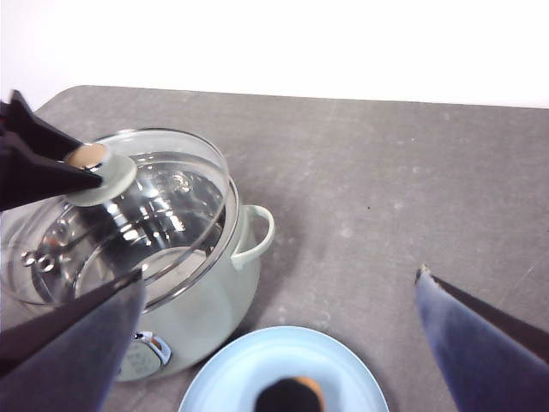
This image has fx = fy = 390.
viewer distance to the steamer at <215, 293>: 37 centimetres.
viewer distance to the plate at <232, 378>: 40 centimetres.
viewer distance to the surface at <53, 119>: 85 centimetres.
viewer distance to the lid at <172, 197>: 49 centimetres.
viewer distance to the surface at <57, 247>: 43 centimetres.
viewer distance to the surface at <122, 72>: 90 centimetres.
